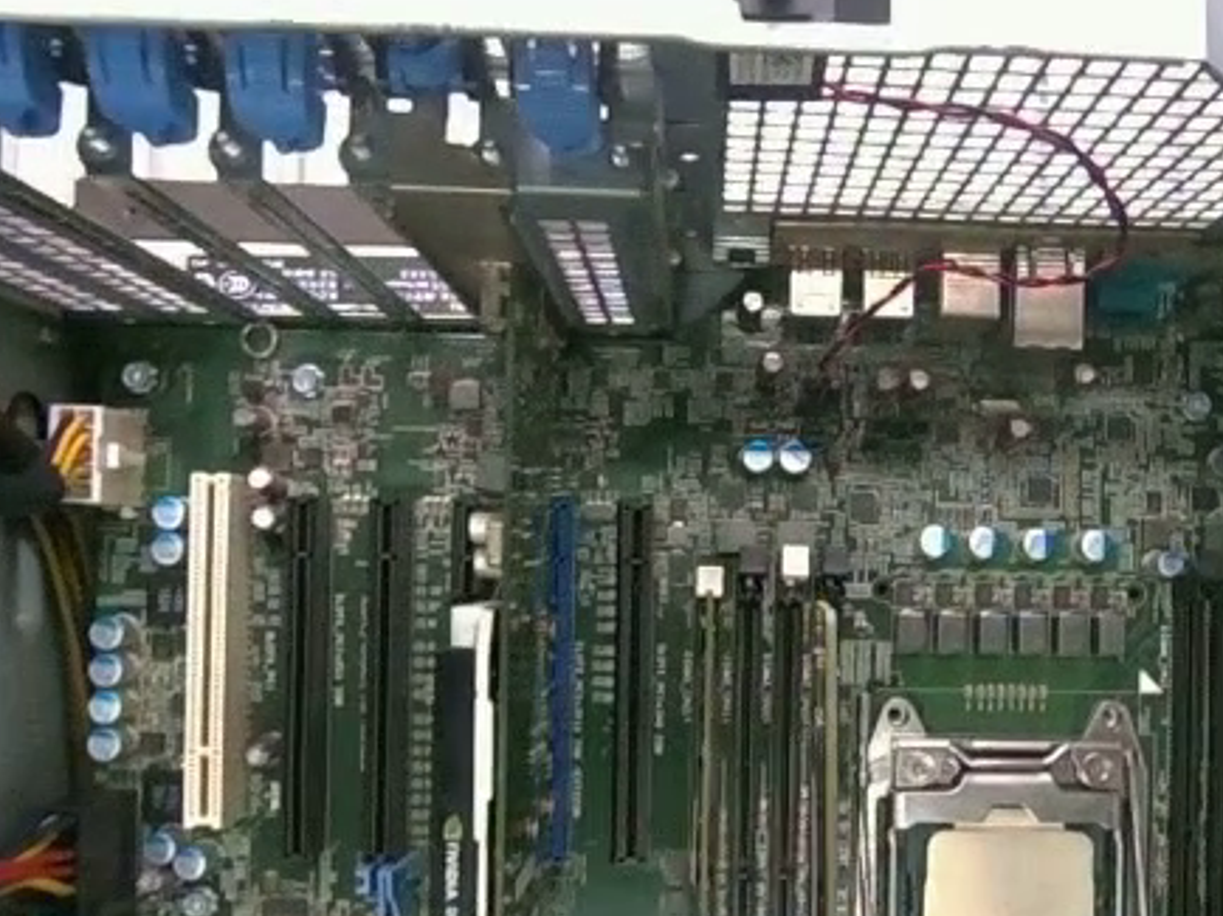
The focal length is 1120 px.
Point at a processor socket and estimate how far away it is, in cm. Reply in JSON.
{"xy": [1007, 894], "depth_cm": 28.2}
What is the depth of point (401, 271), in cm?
23.3
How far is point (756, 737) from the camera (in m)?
0.285
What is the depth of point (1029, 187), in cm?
23.0
